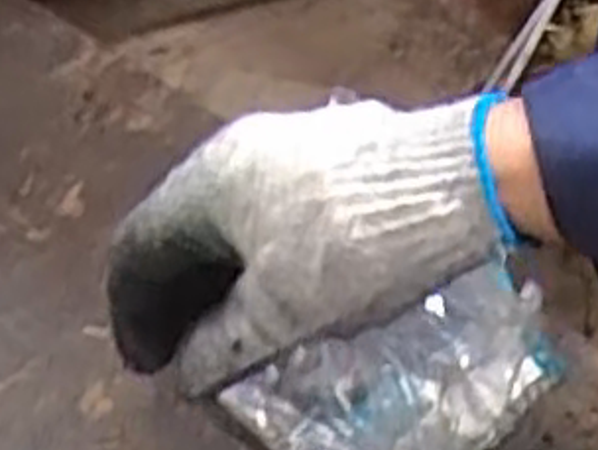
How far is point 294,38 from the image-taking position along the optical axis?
1043 mm

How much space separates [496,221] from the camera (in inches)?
14.48

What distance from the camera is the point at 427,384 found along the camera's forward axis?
0.708 m

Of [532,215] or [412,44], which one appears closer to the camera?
[532,215]

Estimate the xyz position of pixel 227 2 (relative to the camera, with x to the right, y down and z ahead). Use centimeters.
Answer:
(-6.0, -18.5, 106.9)

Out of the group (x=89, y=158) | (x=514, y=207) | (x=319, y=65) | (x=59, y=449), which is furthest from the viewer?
(x=319, y=65)

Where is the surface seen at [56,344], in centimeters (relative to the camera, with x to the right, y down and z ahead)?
(-13.5, 6.7, 74.1)

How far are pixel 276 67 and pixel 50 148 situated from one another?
9.91 inches

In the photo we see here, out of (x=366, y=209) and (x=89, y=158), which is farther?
(x=89, y=158)

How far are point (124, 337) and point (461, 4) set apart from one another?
753 mm

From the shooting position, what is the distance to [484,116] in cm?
37.6

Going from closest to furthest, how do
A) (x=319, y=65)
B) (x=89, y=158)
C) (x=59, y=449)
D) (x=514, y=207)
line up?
(x=514, y=207) < (x=59, y=449) < (x=89, y=158) < (x=319, y=65)

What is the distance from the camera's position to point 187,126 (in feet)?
2.720

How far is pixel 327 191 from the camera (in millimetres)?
374

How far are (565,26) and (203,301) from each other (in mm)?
590

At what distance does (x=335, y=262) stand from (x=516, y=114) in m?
0.069

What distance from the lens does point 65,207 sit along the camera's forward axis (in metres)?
0.807

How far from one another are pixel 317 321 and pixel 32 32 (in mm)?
553

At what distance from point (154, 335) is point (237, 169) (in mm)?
71

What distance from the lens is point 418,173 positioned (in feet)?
1.209

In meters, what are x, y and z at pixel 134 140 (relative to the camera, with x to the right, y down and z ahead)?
(-0.104, -0.054, 0.830)

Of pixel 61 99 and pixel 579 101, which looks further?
pixel 61 99

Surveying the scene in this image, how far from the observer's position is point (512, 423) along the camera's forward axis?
2.306 feet
